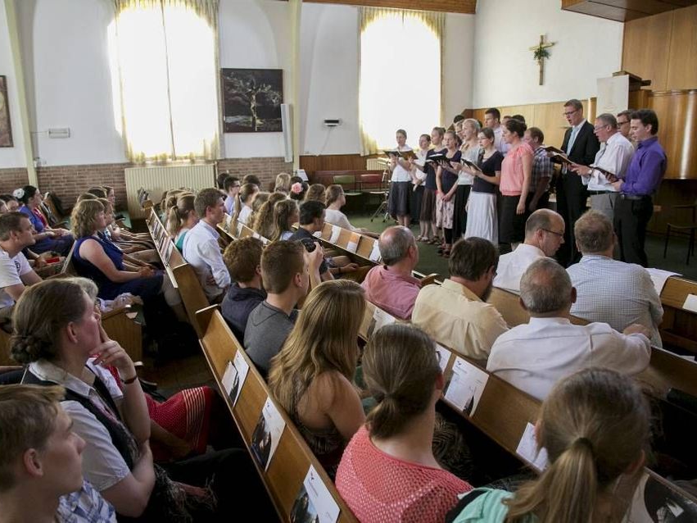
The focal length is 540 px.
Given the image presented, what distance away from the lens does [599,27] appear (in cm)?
935

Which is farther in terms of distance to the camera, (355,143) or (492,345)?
(355,143)

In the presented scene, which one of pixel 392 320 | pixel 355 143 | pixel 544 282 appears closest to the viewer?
pixel 544 282

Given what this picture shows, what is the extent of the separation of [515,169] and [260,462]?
14.8 ft

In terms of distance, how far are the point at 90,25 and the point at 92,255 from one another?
7.43 meters

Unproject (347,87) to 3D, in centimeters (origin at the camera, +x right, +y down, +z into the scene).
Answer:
(-2, -373, 1148)

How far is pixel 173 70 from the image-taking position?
10030 millimetres

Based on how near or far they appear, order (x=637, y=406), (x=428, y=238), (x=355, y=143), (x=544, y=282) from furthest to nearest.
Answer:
(x=355, y=143) → (x=428, y=238) → (x=544, y=282) → (x=637, y=406)

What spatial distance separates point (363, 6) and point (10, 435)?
1171 centimetres

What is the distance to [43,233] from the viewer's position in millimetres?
5772

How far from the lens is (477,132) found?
21.4ft

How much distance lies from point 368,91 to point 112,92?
5195 millimetres

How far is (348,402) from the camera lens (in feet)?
5.20

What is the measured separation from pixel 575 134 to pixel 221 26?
24.1 ft

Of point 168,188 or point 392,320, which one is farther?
point 168,188

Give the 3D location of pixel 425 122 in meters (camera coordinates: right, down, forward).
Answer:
(1.74, -3.15, 12.24)

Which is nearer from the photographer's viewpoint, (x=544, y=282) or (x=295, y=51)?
(x=544, y=282)

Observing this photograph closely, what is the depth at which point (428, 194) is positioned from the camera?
7.64 m

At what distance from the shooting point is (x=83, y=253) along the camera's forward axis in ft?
12.5

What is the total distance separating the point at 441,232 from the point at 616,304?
5297 mm

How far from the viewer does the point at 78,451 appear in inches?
44.3

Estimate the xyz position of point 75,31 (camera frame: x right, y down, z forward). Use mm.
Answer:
(-4794, -4038, 9247)

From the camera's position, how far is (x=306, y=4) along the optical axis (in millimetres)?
10874
